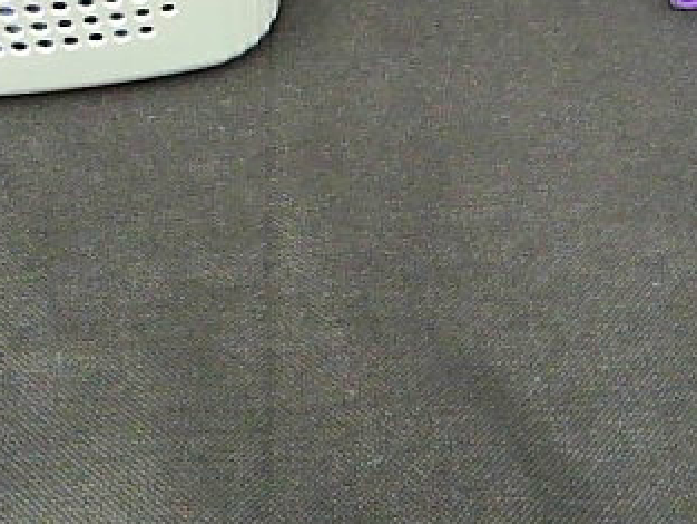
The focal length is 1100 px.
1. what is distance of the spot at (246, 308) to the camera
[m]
About 0.412 m.
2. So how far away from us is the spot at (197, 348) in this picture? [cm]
40.4 cm from the camera.
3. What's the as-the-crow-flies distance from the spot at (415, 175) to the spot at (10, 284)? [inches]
My estimate is 6.4 in.
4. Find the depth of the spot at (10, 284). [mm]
Maybe 421 mm.
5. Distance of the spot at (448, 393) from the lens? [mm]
Roughly 391 mm.
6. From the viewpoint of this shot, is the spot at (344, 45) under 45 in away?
yes
